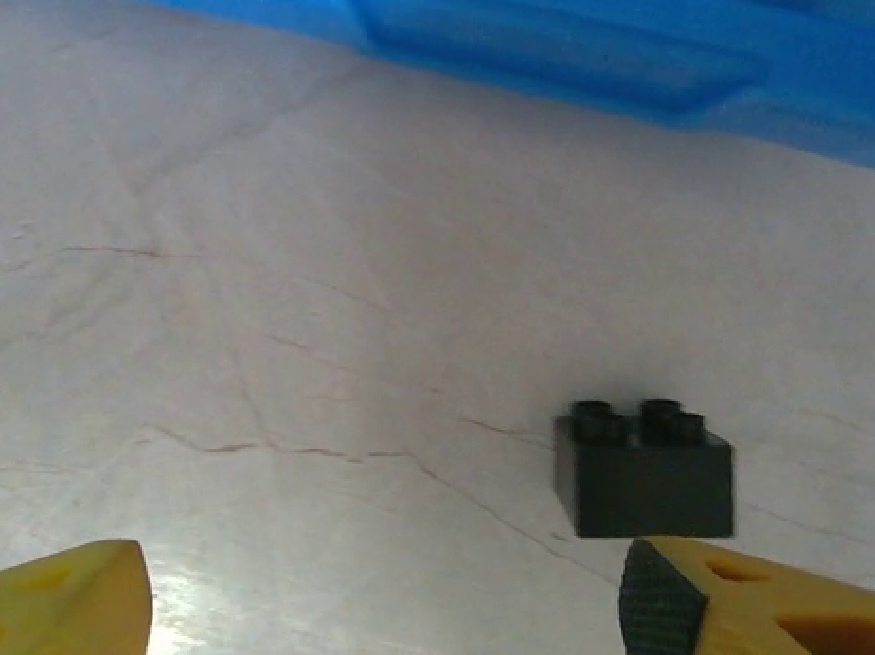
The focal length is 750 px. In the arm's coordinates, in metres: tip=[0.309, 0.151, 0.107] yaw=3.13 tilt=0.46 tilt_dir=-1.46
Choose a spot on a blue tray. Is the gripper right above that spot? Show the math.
Blue tray: pixel (536, 33)
Spot straight below the gripper: (410, 439)
Gap right in the image: about 0.026 m
Gap up in the image: about 0.082 m
Image right, in the arm's axes = (cos(yaw), sin(yaw)) = (cos(3.13), sin(3.13)) = (-1.000, 0.012)
Image up, in the arm's axes = (-sin(yaw), cos(yaw)) = (-0.012, -1.000)
Move = gap right * image right + gap up * image up = 0.026 * (-1.000, 0.012) + 0.082 * (-0.012, -1.000) = (-0.027, -0.082) m
New position = tip + move = (0.309, 0.151) + (-0.027, -0.082) = (0.282, 0.069) m
Length of the move = sqrt((-0.027)^2 + (-0.082)^2) = 0.086 m
Lined up (within 0.02 m)? 0.086 >= 0.02, so no
